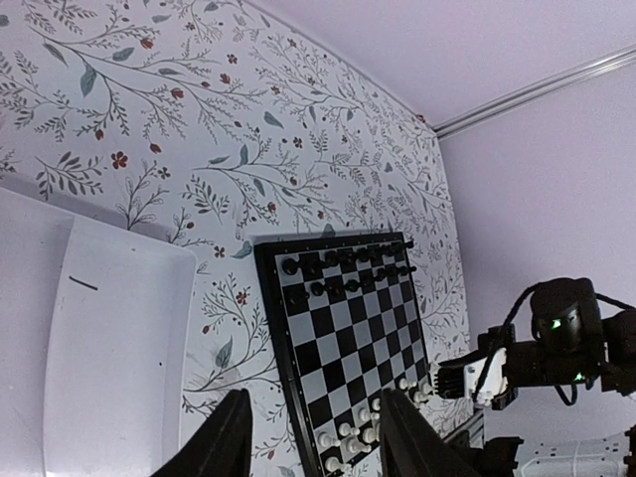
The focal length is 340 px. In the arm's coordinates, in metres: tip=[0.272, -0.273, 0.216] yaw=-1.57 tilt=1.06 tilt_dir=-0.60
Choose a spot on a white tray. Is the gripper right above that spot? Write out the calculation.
White tray: at (91, 363)
Spot straight below the gripper: (132, 362)
Error right in the picture ≈ -0.034 m
Error up in the picture ≈ -0.005 m
Picture right, in the arm's axes = (cos(yaw), sin(yaw)) = (cos(-1.57), sin(-1.57)) = (0.001, -1.000)
Picture up, in the arm's axes = (-sin(yaw), cos(yaw)) = (1.000, 0.001)
Move = error right * picture right + error up * picture up = -0.034 * (0.001, -1.000) + (-0.005) * (1.000, 0.001) = (-0.005, 0.034) m
New position = tip + move = (0.272, -0.273) + (-0.005, 0.034) = (0.267, -0.239) m
Distance to move = sqrt((-0.005)^2 + 0.034^2) = 0.034 m
Lined up (within 0.02 m)? 0.034 >= 0.02, so no
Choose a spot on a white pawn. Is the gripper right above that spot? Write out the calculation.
White pawn: at (325, 439)
Spot straight below the gripper: (132, 362)
Error right in the picture ≈ 0.199 m
Error up in the picture ≈ -0.080 m
Picture right, in the arm's axes = (cos(yaw), sin(yaw)) = (cos(-1.57), sin(-1.57)) = (0.001, -1.000)
Picture up, in the arm's axes = (-sin(yaw), cos(yaw)) = (1.000, 0.001)
Move = error right * picture right + error up * picture up = 0.199 * (0.001, -1.000) + (-0.080) * (1.000, 0.001) = (-0.080, -0.199) m
New position = tip + move = (0.272, -0.273) + (-0.080, -0.199) = (0.192, -0.472) m
Distance to move = sqrt((-0.080)^2 + (-0.199)^2) = 0.214 m
Lined up (within 0.02 m)? 0.214 >= 0.02, so no
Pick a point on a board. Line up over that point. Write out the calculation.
Board: at (348, 345)
Spot straight below the gripper: (132, 362)
Error right in the picture ≈ 0.240 m
Error up in the picture ≈ 0.027 m
Picture right, in the arm's axes = (cos(yaw), sin(yaw)) = (cos(-1.57), sin(-1.57)) = (0.001, -1.000)
Picture up, in the arm's axes = (-sin(yaw), cos(yaw)) = (1.000, 0.001)
Move = error right * picture right + error up * picture up = 0.240 * (0.001, -1.000) + 0.027 * (1.000, 0.001) = (0.027, -0.240) m
New position = tip + move = (0.272, -0.273) + (0.027, -0.240) = (0.299, -0.513) m
Distance to move = sqrt(0.027^2 + (-0.240)^2) = 0.242 m
Lined up before moving (within 0.02 m)? 0.242 >= 0.02, so no
